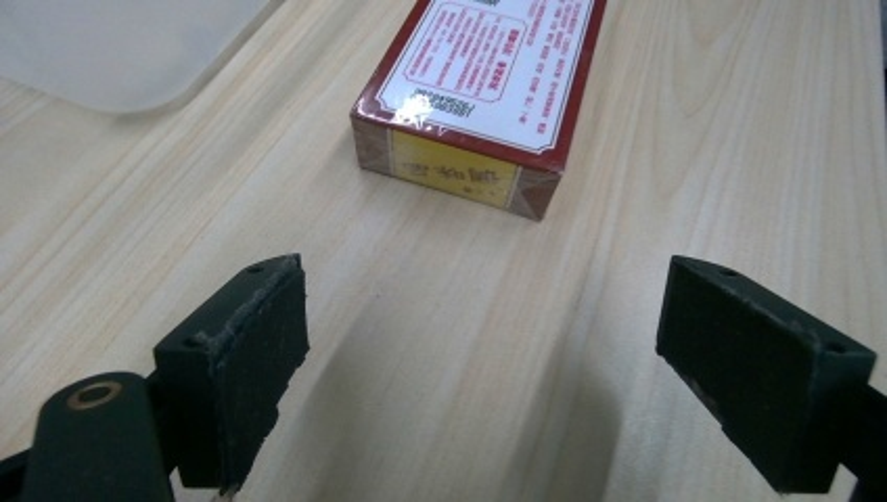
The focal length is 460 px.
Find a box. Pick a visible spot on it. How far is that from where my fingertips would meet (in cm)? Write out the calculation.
Where the fingertips would meet: at (482, 281), depth ~ 11.4 cm
Box: at (467, 109), depth ~ 12.5 cm
Forward = object depth - fingertip depth = 12.5 - 11.4 = 1.1 cm
Right of the fingertips ~ -0.3 cm
Down from the fingertips ~ -4.7 cm
Straight-line distance = sqrt(forward**2 + right**2 + down**2) = sqrt(1.1**2 + (-0.3)**2 + (-4.7)**2) = 4.8 cm
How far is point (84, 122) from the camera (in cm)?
14.7
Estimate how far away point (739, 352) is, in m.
0.075
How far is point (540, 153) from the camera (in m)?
0.120
